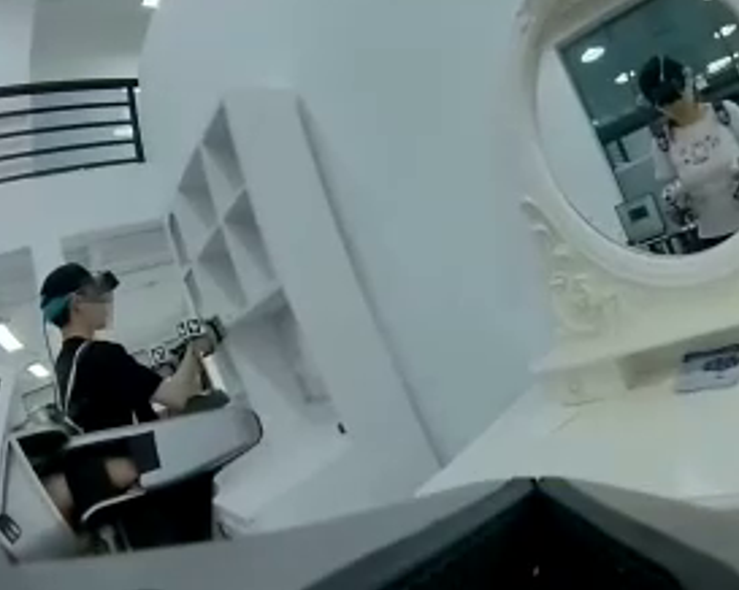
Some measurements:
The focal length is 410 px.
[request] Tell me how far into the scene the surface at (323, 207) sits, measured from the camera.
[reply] It's 1.375 m away.
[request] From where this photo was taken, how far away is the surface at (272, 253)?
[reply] The depth is 1.255 m.
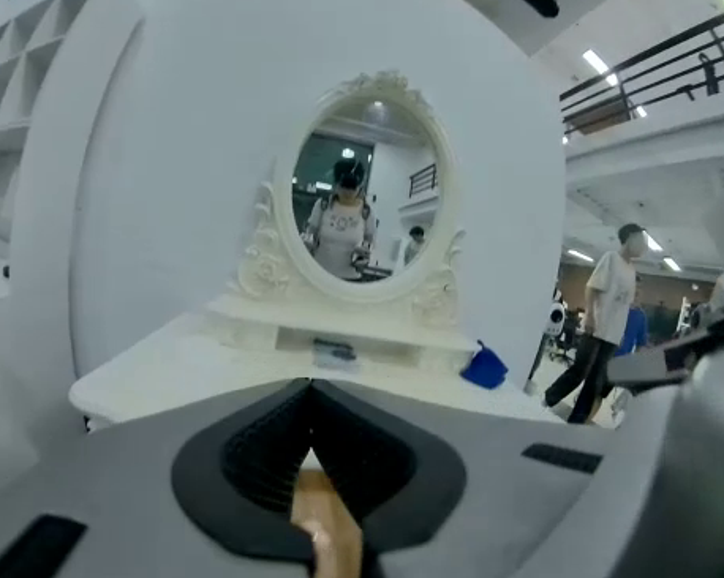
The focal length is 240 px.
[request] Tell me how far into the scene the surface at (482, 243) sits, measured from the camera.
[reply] It's 0.780 m away.
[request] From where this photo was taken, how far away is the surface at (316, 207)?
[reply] The depth is 0.635 m.
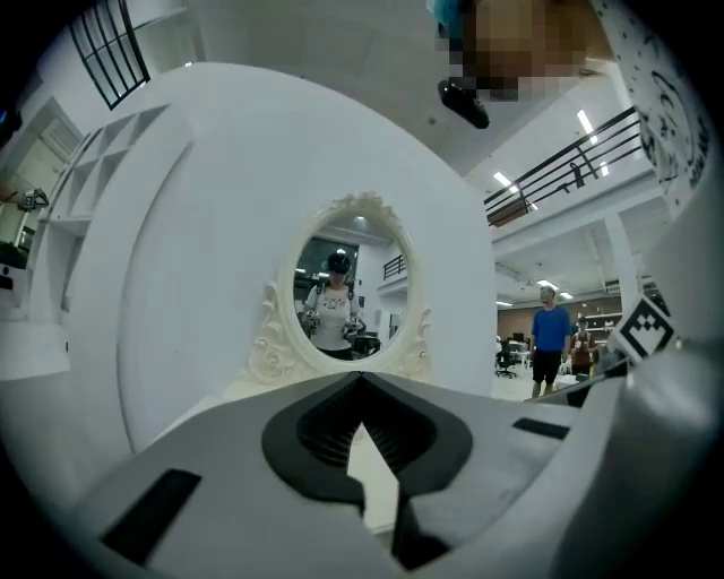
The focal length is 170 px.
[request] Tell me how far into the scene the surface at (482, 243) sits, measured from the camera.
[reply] It's 0.963 m away.
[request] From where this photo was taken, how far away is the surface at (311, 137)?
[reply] The depth is 0.673 m.
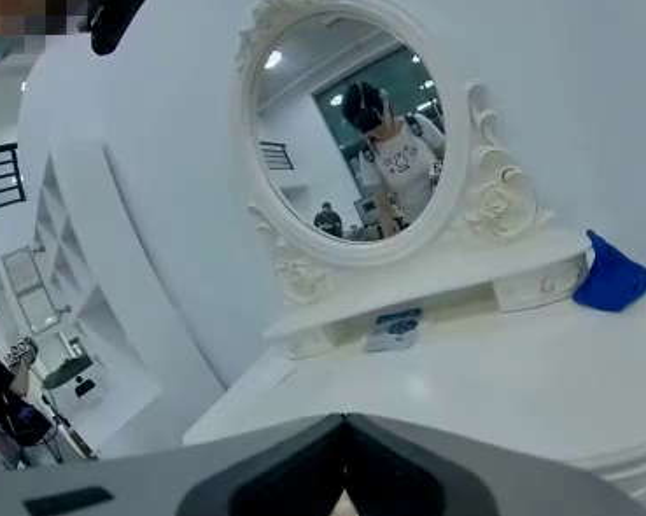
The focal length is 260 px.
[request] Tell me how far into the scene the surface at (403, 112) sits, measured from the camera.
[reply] It's 0.520 m away.
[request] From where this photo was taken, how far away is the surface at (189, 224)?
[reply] The depth is 0.905 m.
